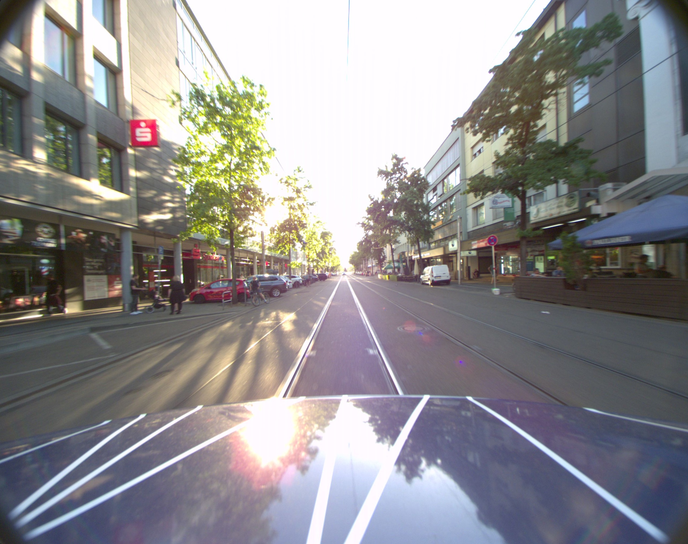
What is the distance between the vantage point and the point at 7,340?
678 cm

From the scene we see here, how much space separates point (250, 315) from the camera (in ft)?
35.1

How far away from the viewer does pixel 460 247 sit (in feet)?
67.9

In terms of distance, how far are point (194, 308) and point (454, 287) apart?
17.8 metres

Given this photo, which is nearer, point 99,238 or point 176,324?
point 176,324

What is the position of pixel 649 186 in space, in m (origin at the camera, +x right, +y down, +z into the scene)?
(11.45, -3.31, 9.08)

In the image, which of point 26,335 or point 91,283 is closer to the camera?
point 26,335

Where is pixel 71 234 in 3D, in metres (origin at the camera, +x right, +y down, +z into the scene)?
(-10.14, -1.47, 8.95)

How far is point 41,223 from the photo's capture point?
362 inches

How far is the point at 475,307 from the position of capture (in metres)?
9.77

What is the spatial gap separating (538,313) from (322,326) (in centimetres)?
715

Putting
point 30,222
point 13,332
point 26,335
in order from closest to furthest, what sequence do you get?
point 26,335 < point 13,332 < point 30,222

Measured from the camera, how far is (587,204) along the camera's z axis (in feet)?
39.4

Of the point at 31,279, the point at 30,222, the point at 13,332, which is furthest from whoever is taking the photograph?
the point at 31,279

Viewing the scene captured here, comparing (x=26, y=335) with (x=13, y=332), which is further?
(x=13, y=332)

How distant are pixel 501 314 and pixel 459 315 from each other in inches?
53.3

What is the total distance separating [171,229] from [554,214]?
66.8ft

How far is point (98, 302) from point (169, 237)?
4.77 m

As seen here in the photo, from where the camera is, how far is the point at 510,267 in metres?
19.2

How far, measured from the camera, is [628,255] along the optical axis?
36.8 ft

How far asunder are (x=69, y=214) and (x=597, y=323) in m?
17.2

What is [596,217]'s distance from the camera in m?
11.0

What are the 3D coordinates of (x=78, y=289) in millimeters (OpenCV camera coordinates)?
(-13016, 738, 11769)
